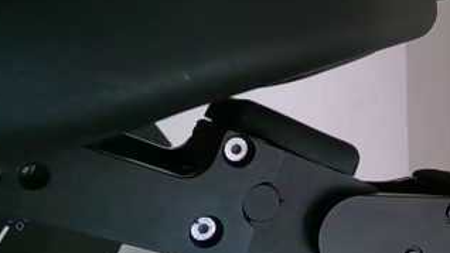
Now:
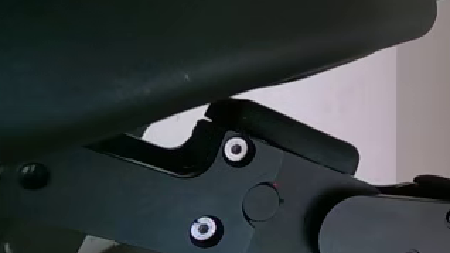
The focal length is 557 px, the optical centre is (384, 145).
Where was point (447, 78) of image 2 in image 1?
out of view
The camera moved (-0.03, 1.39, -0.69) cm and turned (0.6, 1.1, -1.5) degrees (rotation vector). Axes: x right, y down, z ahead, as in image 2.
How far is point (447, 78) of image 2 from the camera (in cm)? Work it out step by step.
In image 1: out of view, so can't triangulate
Estimated depth: about 56.3 cm
